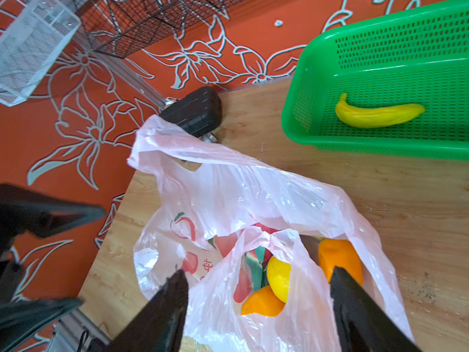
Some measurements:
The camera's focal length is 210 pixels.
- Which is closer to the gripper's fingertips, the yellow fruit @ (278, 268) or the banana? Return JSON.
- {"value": "yellow fruit"}
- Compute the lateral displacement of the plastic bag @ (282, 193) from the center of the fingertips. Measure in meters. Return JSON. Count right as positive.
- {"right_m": 0.023}
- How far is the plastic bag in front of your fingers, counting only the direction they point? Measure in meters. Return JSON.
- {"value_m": 0.141}
